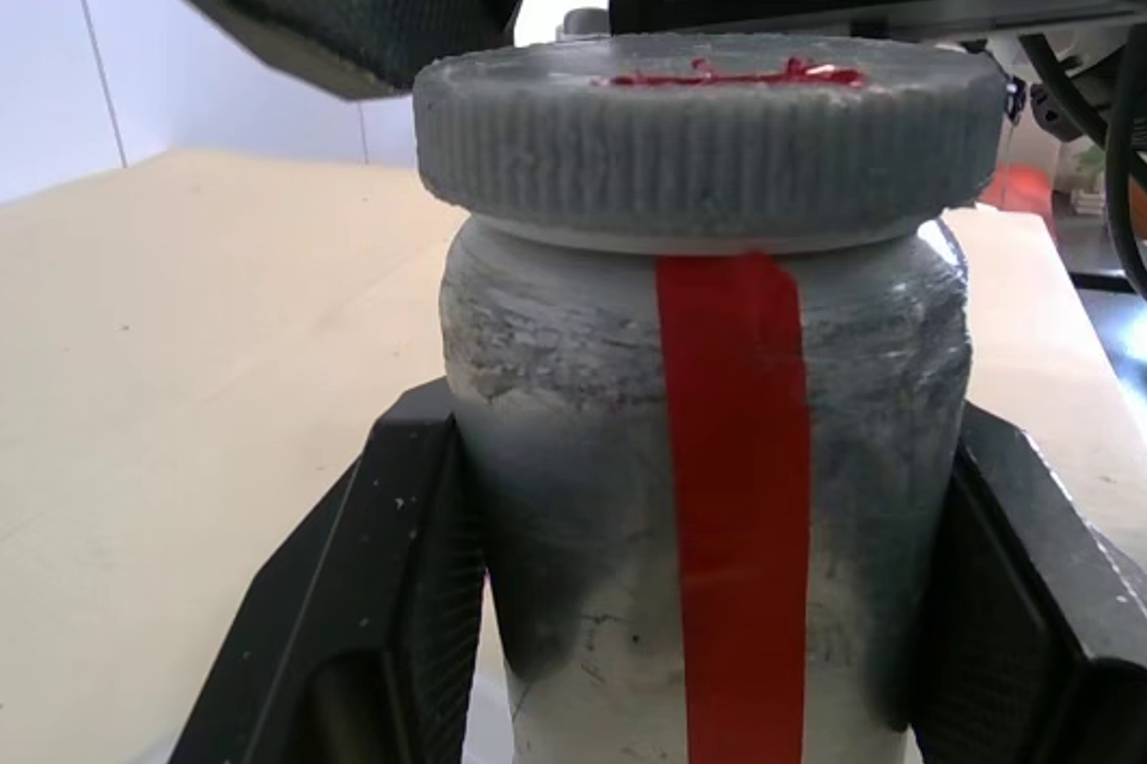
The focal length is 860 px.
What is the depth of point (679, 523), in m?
0.065
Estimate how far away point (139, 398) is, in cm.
38.1
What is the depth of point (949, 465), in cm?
7.1
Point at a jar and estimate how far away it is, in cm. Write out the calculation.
Pixel: (716, 579)
Edges: (465, 447), (953, 447)
Apparent size = 953 - 465 = 488 px
Real size ≈ 4.1 cm
Distance from the camera = focal length × real size / apparent size = 860 × 4.1 / 488 = 7.2 cm
